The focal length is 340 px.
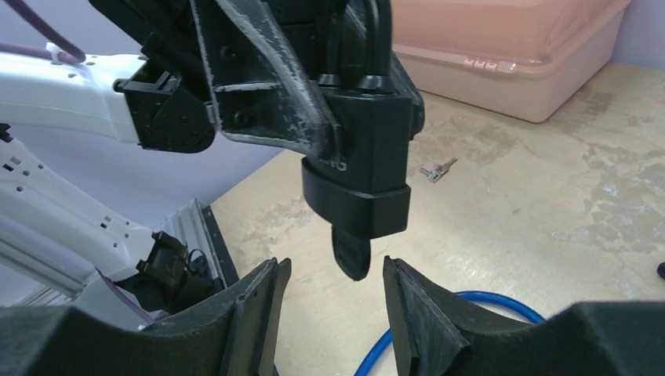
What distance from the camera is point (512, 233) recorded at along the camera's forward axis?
0.429 meters

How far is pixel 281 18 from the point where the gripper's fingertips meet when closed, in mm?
123

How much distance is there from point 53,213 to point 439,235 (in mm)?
464

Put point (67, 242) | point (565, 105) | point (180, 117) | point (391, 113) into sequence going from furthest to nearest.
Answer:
1. point (565, 105)
2. point (67, 242)
3. point (180, 117)
4. point (391, 113)

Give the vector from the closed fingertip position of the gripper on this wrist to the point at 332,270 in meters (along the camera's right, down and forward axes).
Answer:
(-0.006, 0.080, 0.356)

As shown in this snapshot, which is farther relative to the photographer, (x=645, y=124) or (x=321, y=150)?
(x=645, y=124)

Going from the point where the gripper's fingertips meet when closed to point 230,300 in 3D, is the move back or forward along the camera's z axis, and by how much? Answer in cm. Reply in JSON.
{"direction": "back", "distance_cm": 5.0}

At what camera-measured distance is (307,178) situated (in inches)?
5.41

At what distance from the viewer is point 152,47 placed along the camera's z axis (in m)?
0.235

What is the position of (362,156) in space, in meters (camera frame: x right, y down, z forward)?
(0.008, -0.012, 0.111)

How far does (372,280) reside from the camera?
1.524 ft

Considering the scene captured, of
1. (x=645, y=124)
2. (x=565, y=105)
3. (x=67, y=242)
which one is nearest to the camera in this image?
(x=67, y=242)

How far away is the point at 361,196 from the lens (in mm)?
114

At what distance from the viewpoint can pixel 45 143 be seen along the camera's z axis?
0.600 meters

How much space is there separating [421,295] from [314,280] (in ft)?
1.382

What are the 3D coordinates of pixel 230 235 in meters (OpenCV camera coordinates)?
(-0.209, 0.084, 0.657)

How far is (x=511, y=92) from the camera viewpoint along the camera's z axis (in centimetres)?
51.2

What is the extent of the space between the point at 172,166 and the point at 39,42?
0.951 feet

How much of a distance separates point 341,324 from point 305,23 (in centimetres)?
37.3

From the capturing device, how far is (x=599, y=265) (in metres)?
0.364

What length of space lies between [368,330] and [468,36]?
0.441 metres

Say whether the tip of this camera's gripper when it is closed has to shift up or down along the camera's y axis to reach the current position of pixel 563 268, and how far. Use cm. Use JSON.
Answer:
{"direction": "down", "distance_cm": 4.9}

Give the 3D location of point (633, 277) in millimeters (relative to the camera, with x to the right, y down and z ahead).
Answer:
(301, 88, 343)

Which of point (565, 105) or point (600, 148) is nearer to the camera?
point (600, 148)

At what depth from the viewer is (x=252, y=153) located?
2.598 feet

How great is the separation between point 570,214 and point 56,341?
0.494 meters

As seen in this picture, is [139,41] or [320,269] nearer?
[139,41]
